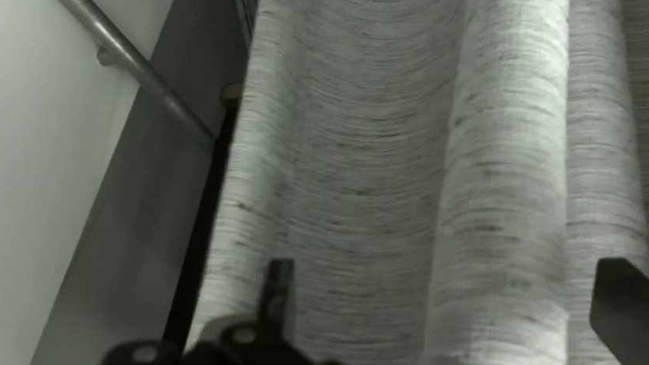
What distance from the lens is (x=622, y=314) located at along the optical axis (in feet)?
0.465

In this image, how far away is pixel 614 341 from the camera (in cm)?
14.6

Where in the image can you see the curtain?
(502,181)

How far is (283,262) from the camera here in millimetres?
154

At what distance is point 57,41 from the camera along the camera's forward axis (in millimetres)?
1020

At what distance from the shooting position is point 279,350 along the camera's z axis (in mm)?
110

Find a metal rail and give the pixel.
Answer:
(87, 12)
